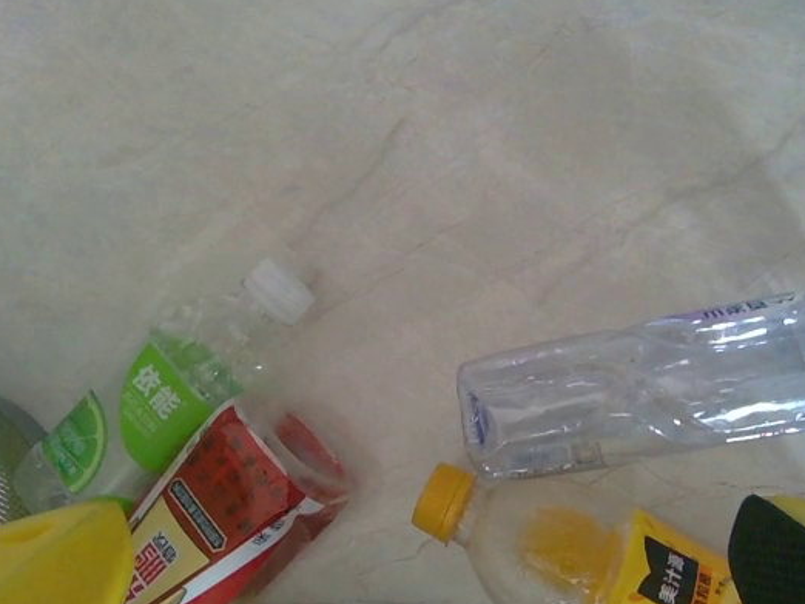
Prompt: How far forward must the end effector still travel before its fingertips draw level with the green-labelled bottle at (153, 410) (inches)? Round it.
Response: About 6in

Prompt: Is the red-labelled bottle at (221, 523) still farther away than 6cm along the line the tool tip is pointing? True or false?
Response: True

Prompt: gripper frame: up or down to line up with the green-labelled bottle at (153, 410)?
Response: Down

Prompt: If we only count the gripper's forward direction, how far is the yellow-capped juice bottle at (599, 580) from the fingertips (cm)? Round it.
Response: About 8cm

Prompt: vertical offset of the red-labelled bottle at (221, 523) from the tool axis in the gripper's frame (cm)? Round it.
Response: Down by 12cm

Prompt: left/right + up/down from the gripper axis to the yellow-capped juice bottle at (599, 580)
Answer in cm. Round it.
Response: Right by 6cm, down by 11cm

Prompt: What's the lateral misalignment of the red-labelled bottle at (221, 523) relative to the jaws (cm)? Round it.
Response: Left by 8cm

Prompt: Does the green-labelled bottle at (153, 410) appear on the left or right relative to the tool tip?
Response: Left

